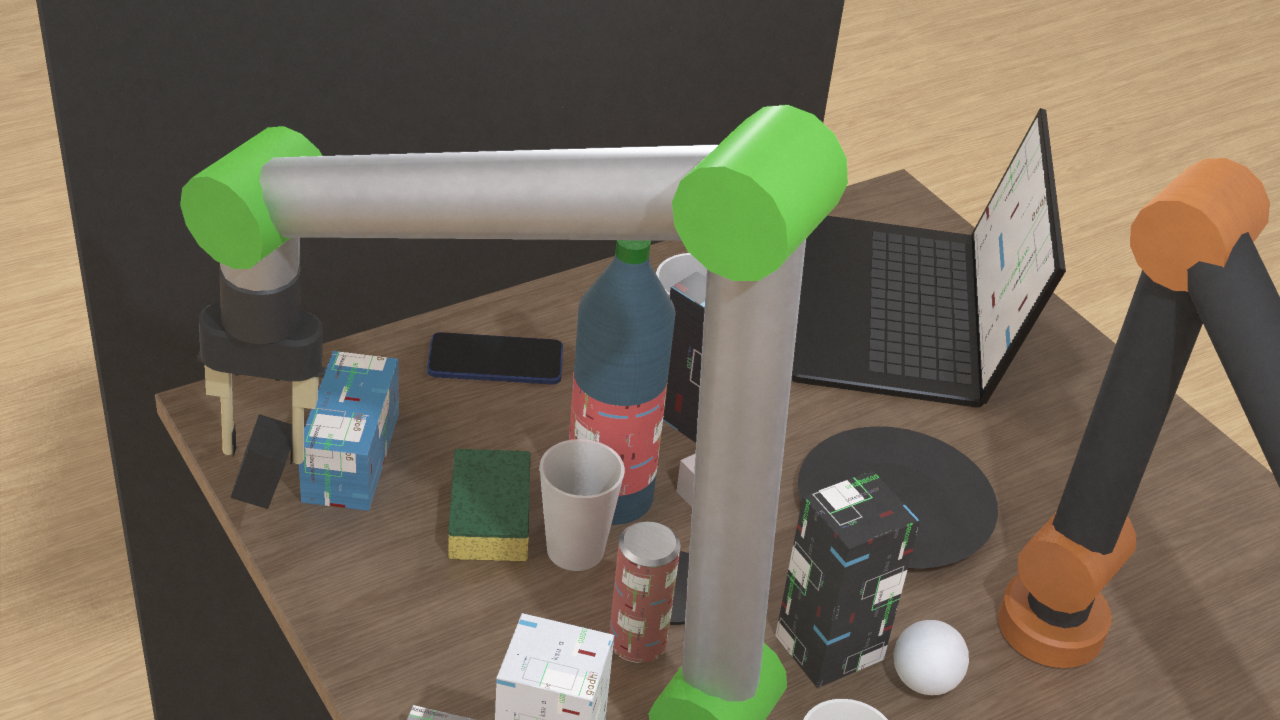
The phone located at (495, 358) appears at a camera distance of 1.82 m.
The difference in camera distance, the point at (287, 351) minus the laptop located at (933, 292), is -0.56 m.
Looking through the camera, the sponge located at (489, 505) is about 1.61 m away.
